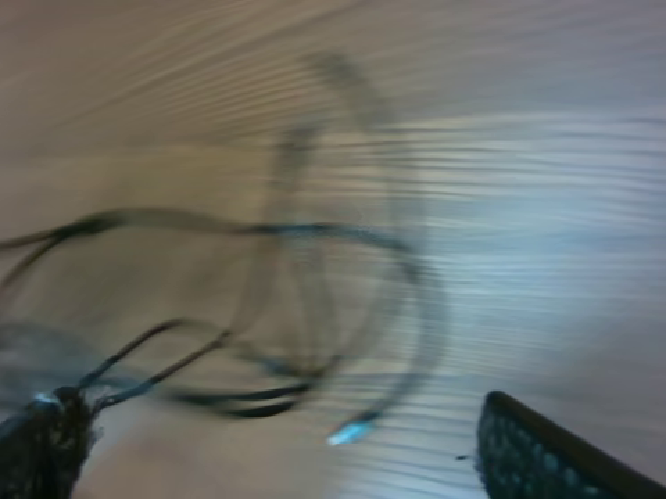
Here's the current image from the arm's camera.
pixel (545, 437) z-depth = 7.7 centimetres
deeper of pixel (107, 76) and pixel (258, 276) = pixel (107, 76)
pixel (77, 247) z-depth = 44.4 centimetres
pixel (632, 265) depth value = 25.6 centimetres
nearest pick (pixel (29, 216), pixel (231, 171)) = pixel (231, 171)
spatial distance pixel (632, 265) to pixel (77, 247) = 46.5 centimetres
